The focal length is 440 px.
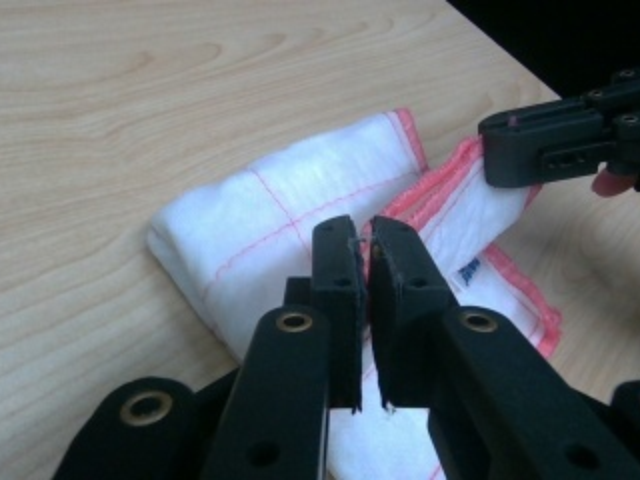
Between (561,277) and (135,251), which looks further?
(561,277)

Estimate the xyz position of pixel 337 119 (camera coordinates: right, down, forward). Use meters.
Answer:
(0.010, -0.069, 0.248)

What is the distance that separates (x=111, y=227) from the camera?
0.163 meters

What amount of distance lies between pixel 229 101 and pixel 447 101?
16.0 cm

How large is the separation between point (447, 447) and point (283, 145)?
17.5cm

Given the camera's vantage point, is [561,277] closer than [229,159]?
No

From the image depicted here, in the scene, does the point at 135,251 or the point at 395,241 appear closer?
the point at 395,241

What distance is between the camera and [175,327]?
0.492 feet

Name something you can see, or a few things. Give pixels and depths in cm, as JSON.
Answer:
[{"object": "cloth", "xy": [277, 215], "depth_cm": 16.3}]

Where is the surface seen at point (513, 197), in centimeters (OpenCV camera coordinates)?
(8.1, -1.8, 18.2)

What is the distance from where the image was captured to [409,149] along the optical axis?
214 mm

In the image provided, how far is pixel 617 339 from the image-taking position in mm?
224

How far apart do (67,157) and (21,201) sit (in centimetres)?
2.7

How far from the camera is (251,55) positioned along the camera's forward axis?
0.256 meters

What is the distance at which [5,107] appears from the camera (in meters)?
0.177

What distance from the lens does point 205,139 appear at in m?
0.204

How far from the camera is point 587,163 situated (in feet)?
0.519

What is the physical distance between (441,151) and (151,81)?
16.8 cm
